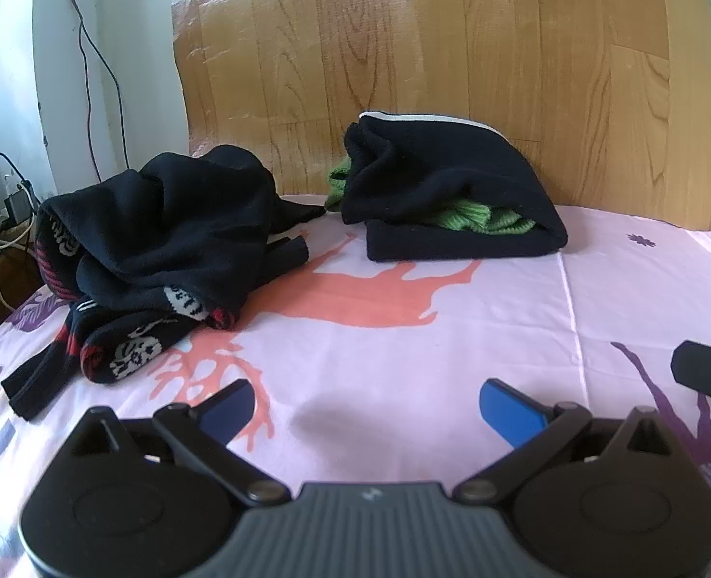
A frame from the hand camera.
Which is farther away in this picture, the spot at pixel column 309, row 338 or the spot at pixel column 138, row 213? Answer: the spot at pixel column 138, row 213
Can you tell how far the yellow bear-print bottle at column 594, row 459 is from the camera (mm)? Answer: not in view
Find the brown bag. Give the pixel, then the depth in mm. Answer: brown bag not found
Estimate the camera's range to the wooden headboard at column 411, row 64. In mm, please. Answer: 357 millimetres
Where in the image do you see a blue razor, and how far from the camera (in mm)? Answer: blue razor not visible
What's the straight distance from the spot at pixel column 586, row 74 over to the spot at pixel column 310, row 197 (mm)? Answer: 378 millimetres
